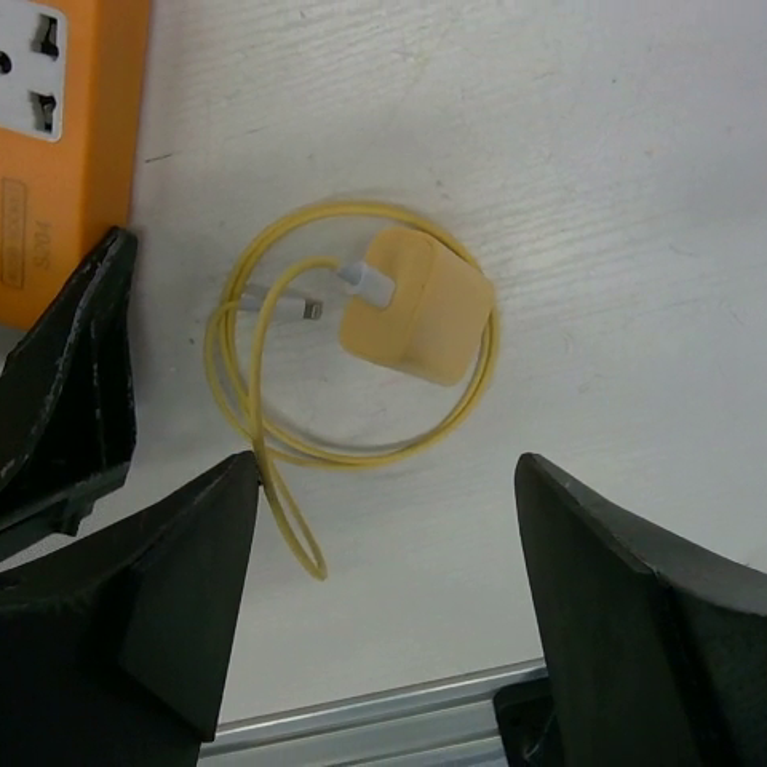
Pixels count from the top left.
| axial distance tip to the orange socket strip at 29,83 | 93 mm. |
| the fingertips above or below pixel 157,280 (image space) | Below. |
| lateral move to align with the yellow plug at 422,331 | 11 mm right. |
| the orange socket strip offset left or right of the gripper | 98 mm left. |
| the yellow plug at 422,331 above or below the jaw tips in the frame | Above. |
